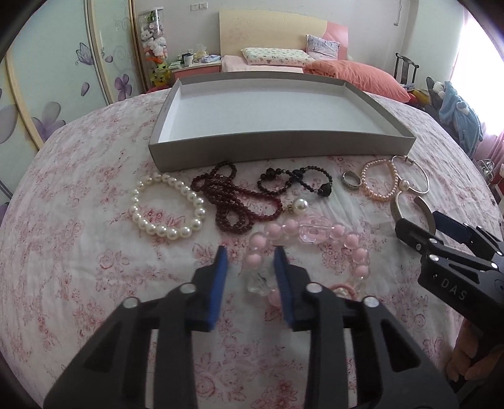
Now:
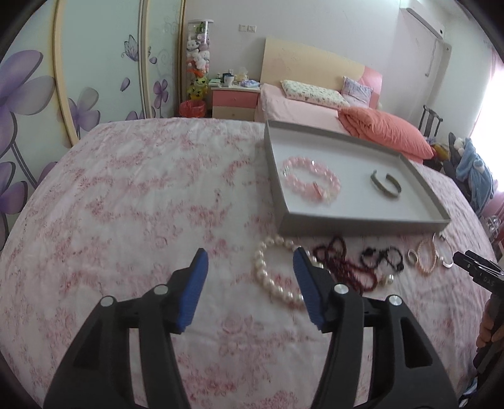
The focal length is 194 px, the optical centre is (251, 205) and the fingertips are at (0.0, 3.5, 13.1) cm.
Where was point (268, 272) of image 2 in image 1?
[140, 208]
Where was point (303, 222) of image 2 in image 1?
[176, 151]
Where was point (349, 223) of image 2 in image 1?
[236, 140]
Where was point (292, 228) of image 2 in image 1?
[169, 162]
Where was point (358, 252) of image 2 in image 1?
[258, 177]
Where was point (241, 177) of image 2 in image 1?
[144, 134]
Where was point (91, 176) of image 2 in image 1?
[44, 171]
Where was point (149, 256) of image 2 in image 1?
[67, 215]
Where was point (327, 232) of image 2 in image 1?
[217, 159]
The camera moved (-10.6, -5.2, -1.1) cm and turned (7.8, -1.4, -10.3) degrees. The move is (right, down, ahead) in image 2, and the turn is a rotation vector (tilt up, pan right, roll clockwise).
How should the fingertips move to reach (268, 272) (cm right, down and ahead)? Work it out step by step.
Match in image 1: (140, 208)
Lens distortion: too large to triangulate
Estimated depth ~ 16.2 cm
Right of the camera ~ 1.5 cm
Down from the camera ~ 5.9 cm
Offset = (right, down, depth) - fingertips = (1.5, 5.9, 16.2) - (0.0, 3.5, 13.1) = (1.5, 2.4, 3.1) cm
If I closed now, would that point be between the fingertips? no
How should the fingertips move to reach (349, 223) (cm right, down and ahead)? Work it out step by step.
Match in image 1: (236, 140)
Lens distortion: too large to triangulate
Estimated depth ~ 17.6 cm
Right of the camera ~ 9.8 cm
Down from the camera ~ 1.8 cm
Offset = (right, down, depth) - fingertips = (9.8, 1.8, 17.6) - (0.0, 3.5, 13.1) = (9.8, -1.7, 4.5) cm
If I closed now, would that point be between the fingertips? no
